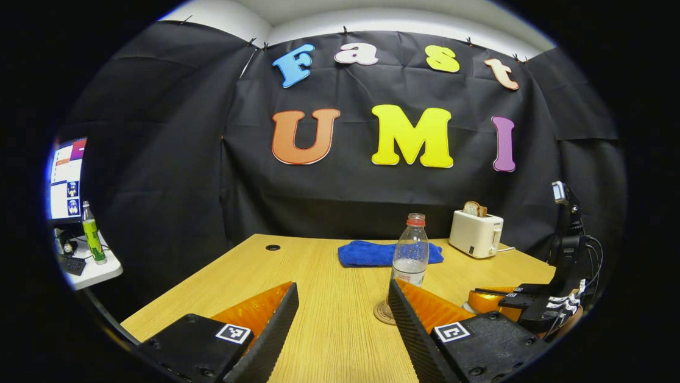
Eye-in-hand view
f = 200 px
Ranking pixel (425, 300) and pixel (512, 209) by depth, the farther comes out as pixel (512, 209).
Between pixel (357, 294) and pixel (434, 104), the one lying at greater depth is pixel (434, 104).
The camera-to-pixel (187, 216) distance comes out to 559 mm.
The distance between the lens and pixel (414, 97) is 686 mm.
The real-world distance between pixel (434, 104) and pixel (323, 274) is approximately 827 mm.
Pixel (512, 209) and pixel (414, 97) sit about 735 mm from each other.
